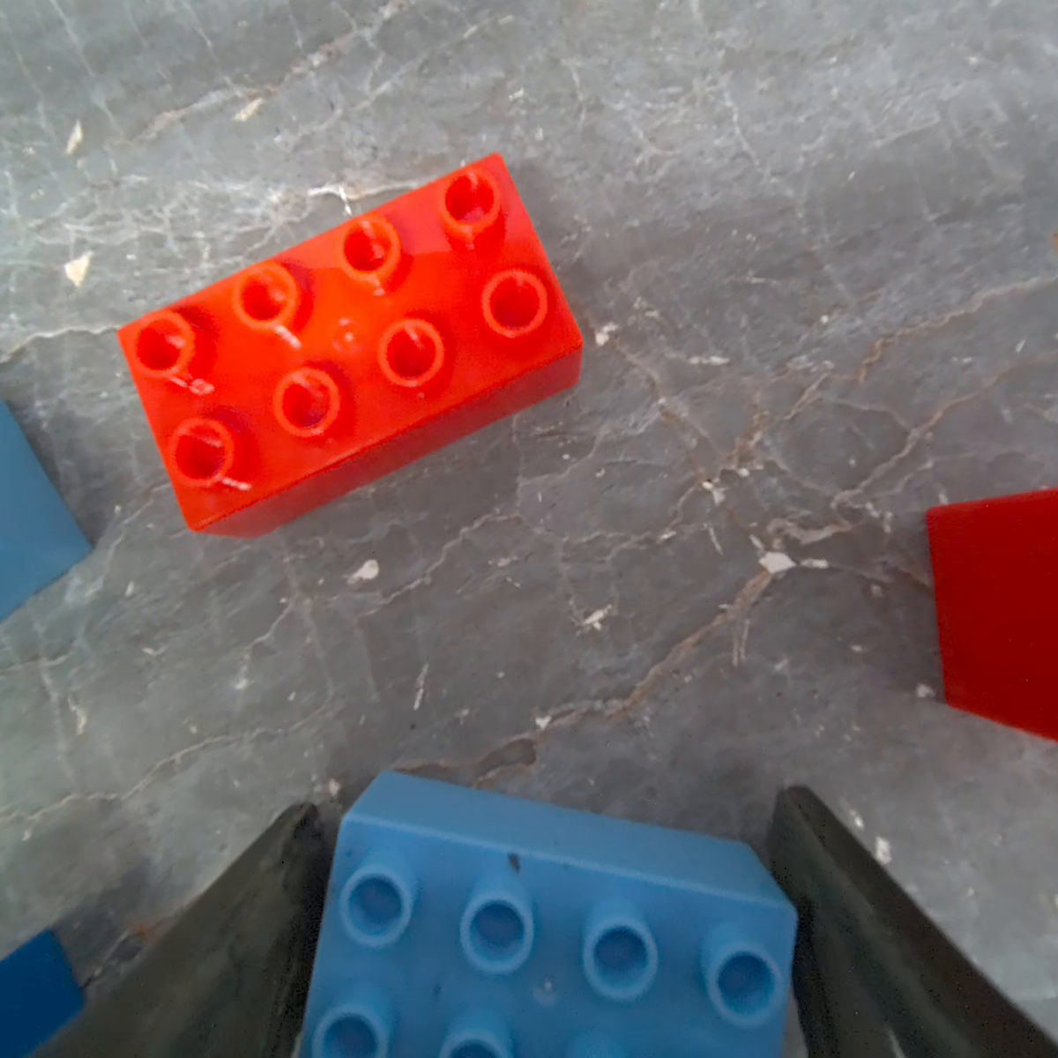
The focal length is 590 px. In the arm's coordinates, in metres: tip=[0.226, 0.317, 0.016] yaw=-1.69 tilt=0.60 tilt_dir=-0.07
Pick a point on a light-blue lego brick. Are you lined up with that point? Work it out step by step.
Light-blue lego brick: pixel (531, 931)
Spot straight below the gripper: (547, 850)
Error right in the image ≈ -0.002 m
Error up in the image ≈ -0.002 m
Image right, in the arm's axes = (cos(yaw), sin(yaw)) = (cos(-1.69), sin(-1.69)) = (-0.119, -0.993)
Image up, in the arm's axes = (-sin(yaw), cos(yaw)) = (0.993, -0.119)
Move = error right · image right + error up · image up = -0.002 · (-0.119, -0.993) + (-0.002) · (0.993, -0.119) = (-0.002, 0.002) m
Goal = tip + move = (0.226, 0.317) + (-0.002, 0.002) = (0.224, 0.319) m
Distance to move = √((-0.002)² + 0.002²) = 0.003 m
Lined up (within 0.02 m)? 0.003 < 0.02, so yes
